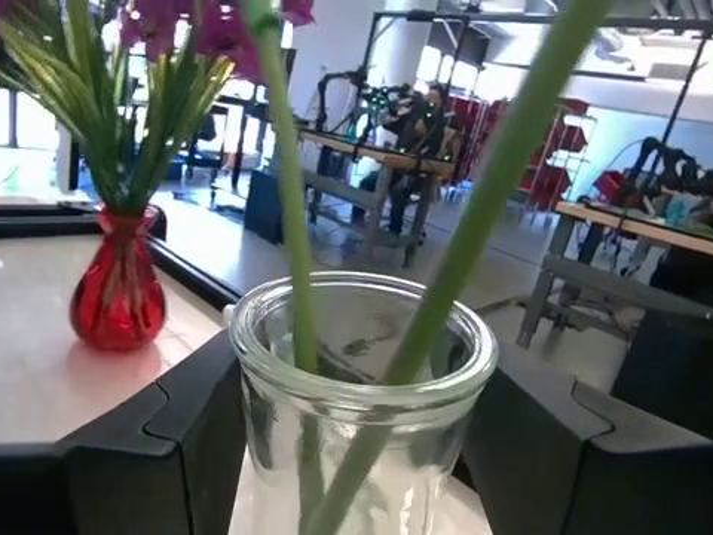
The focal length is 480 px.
From the viewpoint of this photo, the point at 296,327 is 9.7 centimeters away.
The point at 149,480 lies at a distance from the point at 266,381 of about 3.1 centimeters.
Taking depth into account, the point at 406,459 and the point at 296,327 are 3.2 centimeters apart.
In camera coordinates, the point at 42,214 has a depth of 49.1 centimeters.
For the point at 149,480 versus the point at 406,459, the deeper object is the point at 406,459.
The camera depth at the point at 25,370 is 30.0 centimeters.
The distance from the camera to the point at 103,290 is 31.4 centimeters.
The camera sees the point at 266,381 at a depth of 7.8 centimeters.
